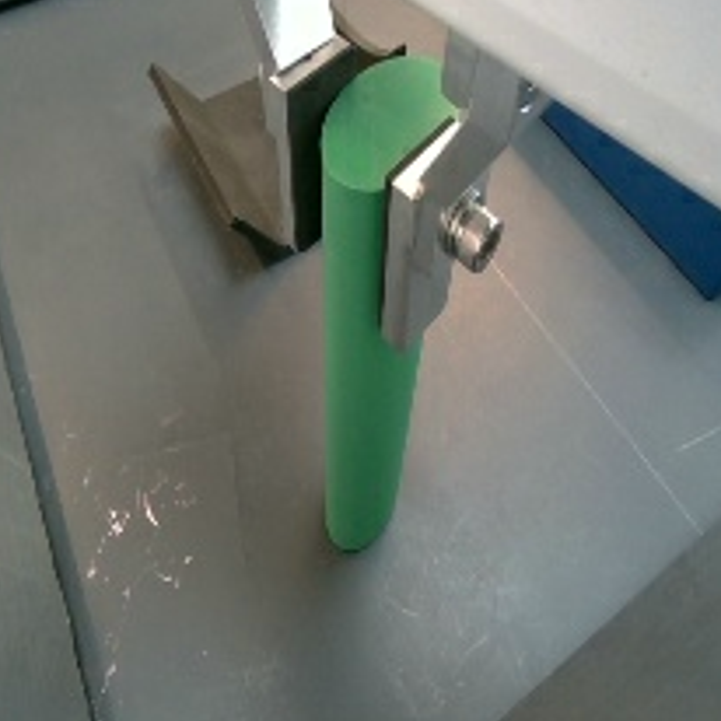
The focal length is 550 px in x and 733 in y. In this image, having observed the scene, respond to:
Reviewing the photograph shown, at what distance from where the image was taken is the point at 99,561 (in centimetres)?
23.4

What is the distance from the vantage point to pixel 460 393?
27.9 cm

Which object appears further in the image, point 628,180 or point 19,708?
point 628,180

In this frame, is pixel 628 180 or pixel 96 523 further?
pixel 628 180

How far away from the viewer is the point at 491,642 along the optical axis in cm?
22.6

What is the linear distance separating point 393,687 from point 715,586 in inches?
5.12

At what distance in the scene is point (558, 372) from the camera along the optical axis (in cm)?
28.6

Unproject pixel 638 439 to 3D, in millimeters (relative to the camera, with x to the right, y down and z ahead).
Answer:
(135, 29, 270)

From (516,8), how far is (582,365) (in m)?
0.238

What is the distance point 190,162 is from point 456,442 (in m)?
0.217

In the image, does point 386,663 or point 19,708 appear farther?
point 386,663

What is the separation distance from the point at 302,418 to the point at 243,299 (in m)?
0.067

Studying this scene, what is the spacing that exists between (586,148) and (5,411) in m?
0.349

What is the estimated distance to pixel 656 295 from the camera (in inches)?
12.25

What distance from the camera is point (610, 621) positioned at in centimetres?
22.9

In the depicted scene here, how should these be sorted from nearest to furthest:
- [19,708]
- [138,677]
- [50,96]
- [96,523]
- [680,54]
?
1. [680,54]
2. [19,708]
3. [138,677]
4. [96,523]
5. [50,96]

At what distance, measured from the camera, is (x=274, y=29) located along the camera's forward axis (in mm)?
123

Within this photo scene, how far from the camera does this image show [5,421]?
24.5 cm

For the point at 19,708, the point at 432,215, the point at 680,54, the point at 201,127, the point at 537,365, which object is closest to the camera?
the point at 680,54

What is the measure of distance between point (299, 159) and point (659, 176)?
25.9 centimetres

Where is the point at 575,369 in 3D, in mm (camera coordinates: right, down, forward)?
(111, 3, 287)

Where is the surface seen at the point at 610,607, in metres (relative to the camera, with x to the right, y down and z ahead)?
(0.106, 0.079, 0.234)

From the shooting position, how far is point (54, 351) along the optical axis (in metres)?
0.282
